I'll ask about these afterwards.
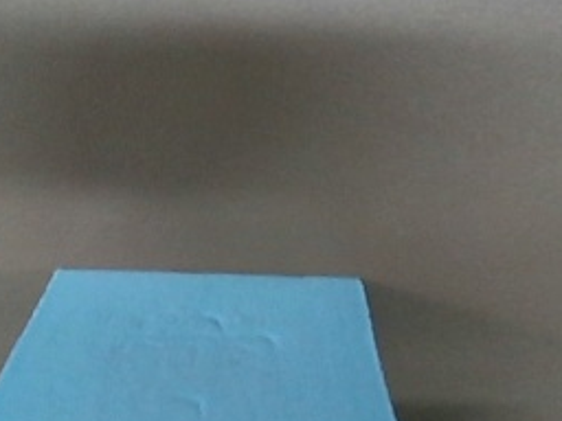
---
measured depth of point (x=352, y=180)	16 cm
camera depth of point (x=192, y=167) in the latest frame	16 cm
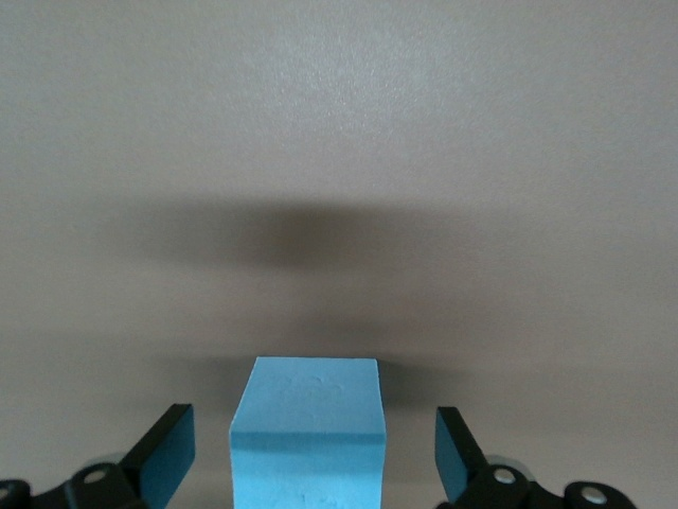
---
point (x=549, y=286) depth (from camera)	20 cm
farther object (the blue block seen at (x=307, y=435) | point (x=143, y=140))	point (x=143, y=140)
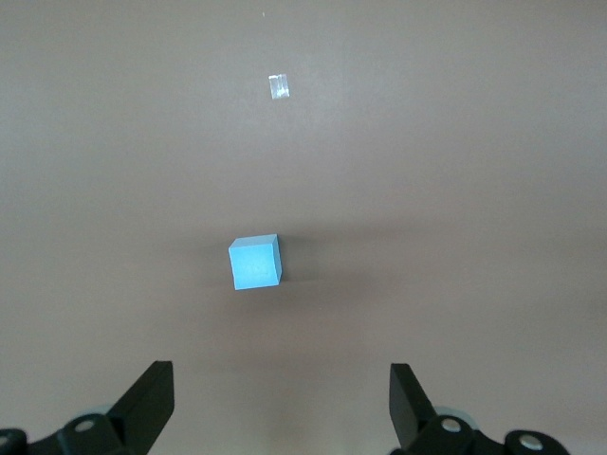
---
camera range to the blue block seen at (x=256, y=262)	50 cm
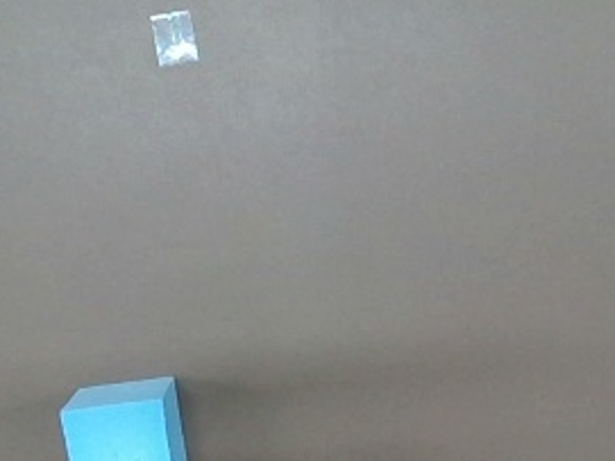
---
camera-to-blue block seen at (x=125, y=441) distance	50 cm
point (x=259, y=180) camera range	55 cm
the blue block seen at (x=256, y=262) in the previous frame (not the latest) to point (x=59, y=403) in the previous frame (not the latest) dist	45 cm
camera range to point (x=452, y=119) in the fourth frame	55 cm
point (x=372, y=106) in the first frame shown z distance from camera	15 cm
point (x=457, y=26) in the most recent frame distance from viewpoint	54 cm
